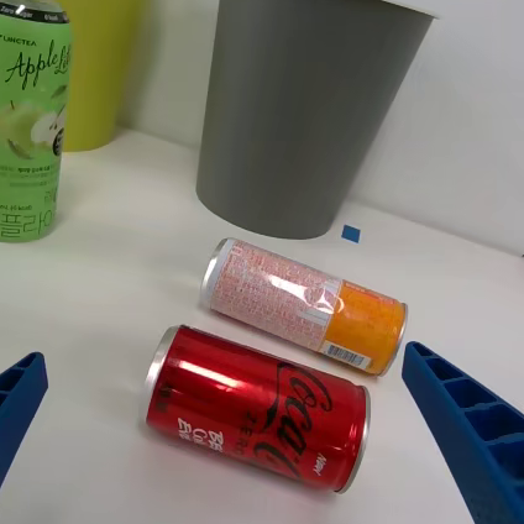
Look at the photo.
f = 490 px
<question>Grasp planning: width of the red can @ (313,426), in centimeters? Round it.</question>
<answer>Maybe 5cm.</answer>
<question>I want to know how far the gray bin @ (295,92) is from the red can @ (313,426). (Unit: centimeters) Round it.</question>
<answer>It comes to 27cm.</answer>
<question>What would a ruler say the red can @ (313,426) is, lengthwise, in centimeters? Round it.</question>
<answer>Somewhere around 10cm.</answer>
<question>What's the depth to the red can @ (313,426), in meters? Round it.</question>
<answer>0.22m or so.</answer>
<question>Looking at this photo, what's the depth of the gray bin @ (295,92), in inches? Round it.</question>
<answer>It's roughly 16in from the lens.</answer>
